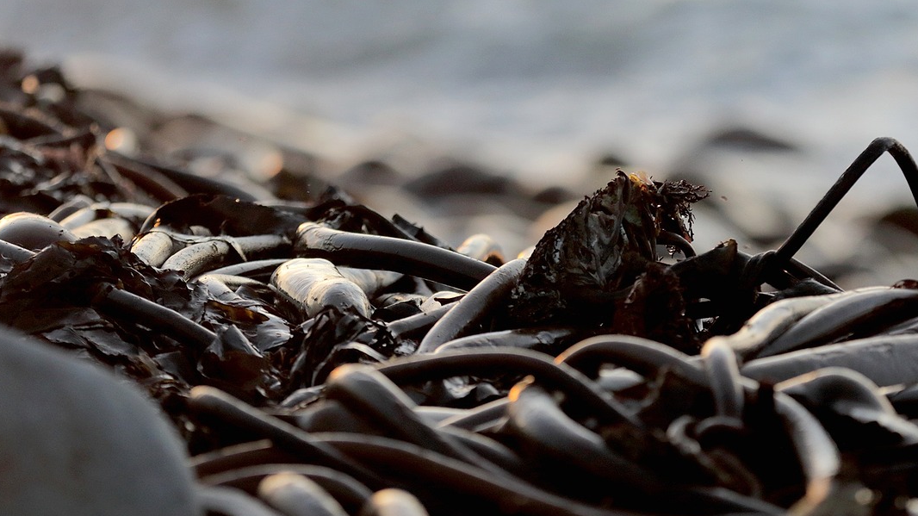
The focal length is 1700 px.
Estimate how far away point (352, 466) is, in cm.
90.8
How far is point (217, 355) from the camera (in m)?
1.147
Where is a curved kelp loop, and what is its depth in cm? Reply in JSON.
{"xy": [536, 496], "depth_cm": 88.0}
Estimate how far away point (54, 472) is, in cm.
80.6
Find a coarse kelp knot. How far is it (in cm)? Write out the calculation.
Pixel: (601, 249)
Opposite edges: (512, 320), (687, 183)
Span in the image = sqrt((687 - 512)^2 + (320 - 183)^2) = 222 px
Actual span ≈ 15.5 cm
Depth = focal length * actual span / span in the image = 1700 * 15.5 / 222 = 118.7 cm
